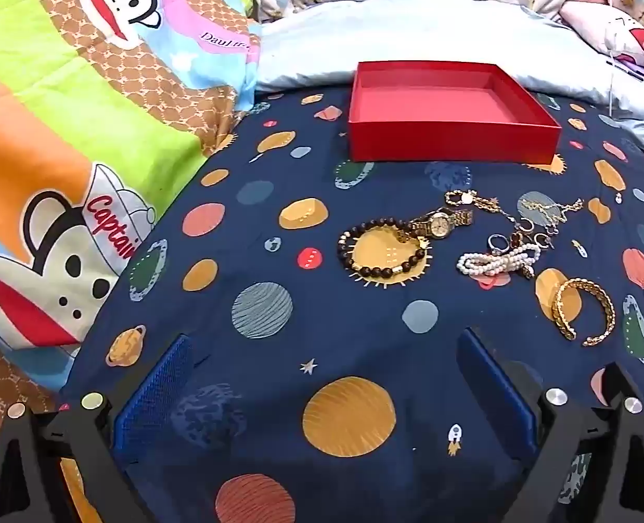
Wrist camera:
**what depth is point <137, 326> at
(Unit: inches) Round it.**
9 inches

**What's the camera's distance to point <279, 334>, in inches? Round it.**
9 inches

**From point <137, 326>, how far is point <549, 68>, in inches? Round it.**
30 inches

